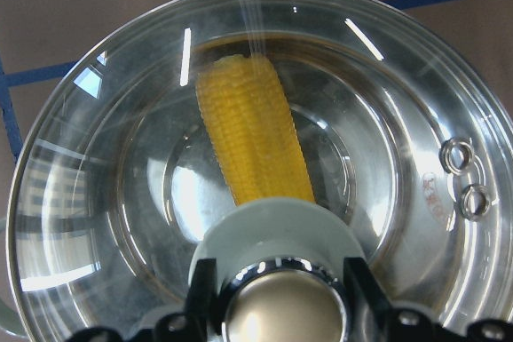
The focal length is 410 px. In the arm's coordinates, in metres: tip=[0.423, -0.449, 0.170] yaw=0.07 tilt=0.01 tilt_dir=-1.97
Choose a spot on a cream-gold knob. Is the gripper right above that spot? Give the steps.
Cream-gold knob: at (286, 306)
Spot straight below the gripper: (279, 280)
Error right in the picture ≈ 0.000 m
Error up in the picture ≈ 0.004 m
Picture right, in the arm's axes = (cos(yaw), sin(yaw)) = (cos(0.07), sin(0.07)) = (0.998, 0.070)
Picture up, in the arm's axes = (-sin(yaw), cos(yaw)) = (-0.070, 0.998)
Move = error right × picture right + error up × picture up = 0.000 × (0.998, 0.070) + 0.004 × (-0.070, 0.998) = (0.000, 0.004) m
Target = tip + move = (0.423, -0.449) + (0.000, 0.004) = (0.423, -0.445) m
Length of the move = √(0.000² + 0.004²) = 0.004 m
Lined up (within 0.02 m)? 0.004 < 0.02, so yes
